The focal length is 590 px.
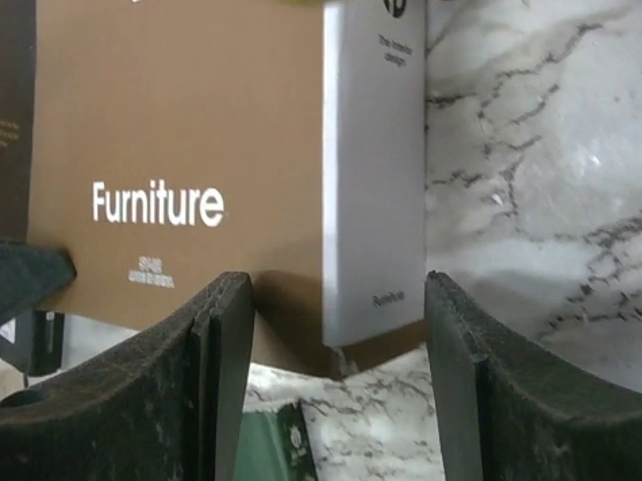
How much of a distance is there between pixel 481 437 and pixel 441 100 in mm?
108

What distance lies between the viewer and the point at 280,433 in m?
0.20

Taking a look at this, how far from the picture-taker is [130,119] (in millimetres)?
194

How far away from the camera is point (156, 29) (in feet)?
0.60

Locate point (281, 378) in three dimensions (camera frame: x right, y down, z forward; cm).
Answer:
(-1.3, 4.9, 21.2)

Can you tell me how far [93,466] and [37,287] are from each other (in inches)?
6.80

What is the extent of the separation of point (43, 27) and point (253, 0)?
11.8 centimetres

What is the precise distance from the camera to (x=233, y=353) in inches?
5.01

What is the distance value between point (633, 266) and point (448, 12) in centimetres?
8.4

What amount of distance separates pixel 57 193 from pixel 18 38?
0.12 m

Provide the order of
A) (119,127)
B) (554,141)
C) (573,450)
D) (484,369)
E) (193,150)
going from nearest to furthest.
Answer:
(573,450) < (484,369) < (554,141) < (193,150) < (119,127)

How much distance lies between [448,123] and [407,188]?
0.02 meters

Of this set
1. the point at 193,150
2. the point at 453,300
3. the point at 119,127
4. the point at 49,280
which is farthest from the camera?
the point at 49,280

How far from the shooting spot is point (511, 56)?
14.9cm

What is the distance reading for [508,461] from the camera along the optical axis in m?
0.07

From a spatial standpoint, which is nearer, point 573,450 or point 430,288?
point 573,450

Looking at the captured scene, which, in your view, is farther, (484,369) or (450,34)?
(450,34)

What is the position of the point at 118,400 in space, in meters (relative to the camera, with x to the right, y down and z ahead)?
(-0.024, 0.019, 0.074)

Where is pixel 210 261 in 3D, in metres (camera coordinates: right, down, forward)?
(-0.031, 0.006, 0.170)

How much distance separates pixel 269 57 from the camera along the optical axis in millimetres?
151

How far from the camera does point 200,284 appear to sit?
0.569 feet

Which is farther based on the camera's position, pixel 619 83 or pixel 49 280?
pixel 49 280

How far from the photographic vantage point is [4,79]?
30.6cm
